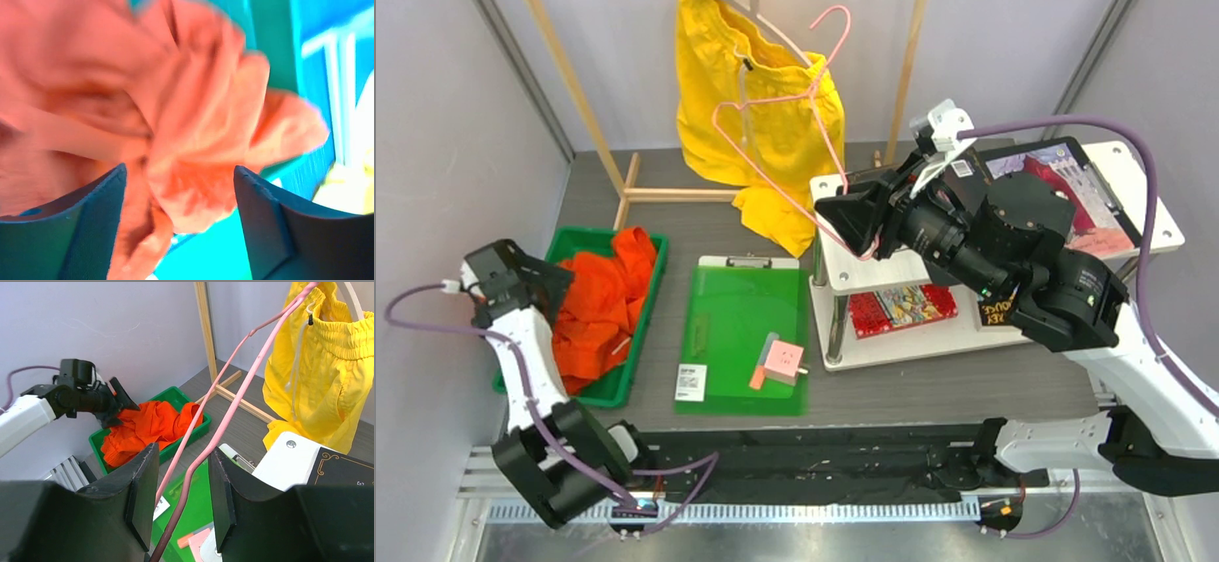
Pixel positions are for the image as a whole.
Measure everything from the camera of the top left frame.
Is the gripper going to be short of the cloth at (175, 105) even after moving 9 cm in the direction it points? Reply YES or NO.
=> NO
